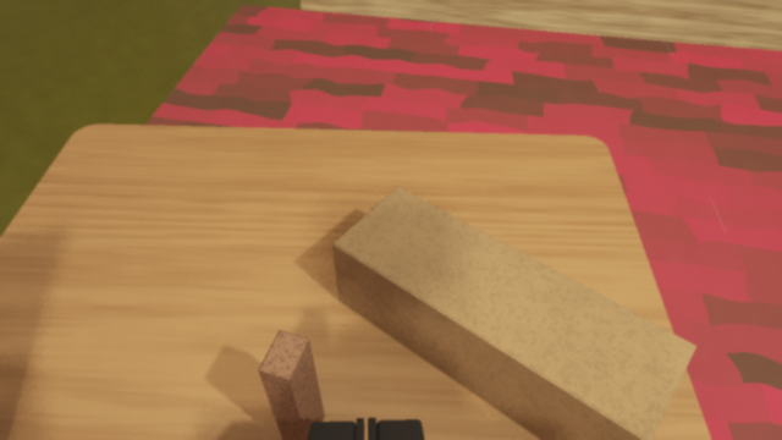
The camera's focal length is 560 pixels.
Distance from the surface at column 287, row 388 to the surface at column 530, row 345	8.3 cm
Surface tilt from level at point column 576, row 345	0°
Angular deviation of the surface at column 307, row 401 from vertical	0°
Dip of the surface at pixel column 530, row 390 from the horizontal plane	90°
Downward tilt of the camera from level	46°
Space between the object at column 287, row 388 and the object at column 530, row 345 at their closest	4.4 cm
